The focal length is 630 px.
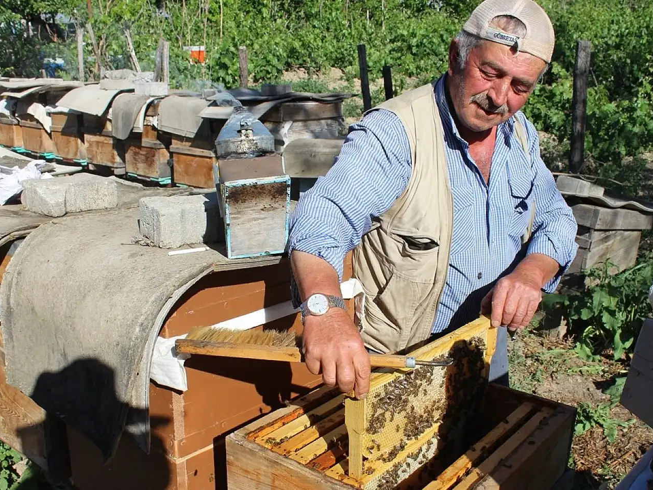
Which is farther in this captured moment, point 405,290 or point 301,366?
point 301,366

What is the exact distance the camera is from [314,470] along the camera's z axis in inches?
59.8

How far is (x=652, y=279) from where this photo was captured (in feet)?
15.0

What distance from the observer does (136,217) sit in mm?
3347

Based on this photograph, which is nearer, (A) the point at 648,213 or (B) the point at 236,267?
(B) the point at 236,267

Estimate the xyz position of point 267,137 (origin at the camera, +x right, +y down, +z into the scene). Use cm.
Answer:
(-27, -49, 286)

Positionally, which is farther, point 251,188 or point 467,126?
point 251,188

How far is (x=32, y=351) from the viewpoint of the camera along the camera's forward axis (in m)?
2.66

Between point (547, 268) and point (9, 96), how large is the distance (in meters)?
5.99

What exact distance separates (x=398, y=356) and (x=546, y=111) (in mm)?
9121

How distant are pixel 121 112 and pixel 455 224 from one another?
3.91 m

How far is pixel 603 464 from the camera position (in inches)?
135

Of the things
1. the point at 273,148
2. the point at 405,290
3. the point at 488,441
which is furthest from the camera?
the point at 273,148

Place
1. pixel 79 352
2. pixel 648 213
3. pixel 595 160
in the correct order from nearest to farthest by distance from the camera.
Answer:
pixel 79 352
pixel 648 213
pixel 595 160

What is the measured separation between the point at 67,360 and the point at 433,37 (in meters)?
13.8

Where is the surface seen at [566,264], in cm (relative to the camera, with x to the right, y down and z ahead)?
(84, 7, 221)

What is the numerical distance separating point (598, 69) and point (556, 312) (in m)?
8.29

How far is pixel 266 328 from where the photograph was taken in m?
2.74

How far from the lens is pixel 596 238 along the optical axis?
478 centimetres

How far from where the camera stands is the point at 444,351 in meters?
1.72

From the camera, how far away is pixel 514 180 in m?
2.22

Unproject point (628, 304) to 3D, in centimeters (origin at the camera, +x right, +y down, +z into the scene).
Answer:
(218, 43, 455)

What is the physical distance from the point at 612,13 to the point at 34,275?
15.2 meters
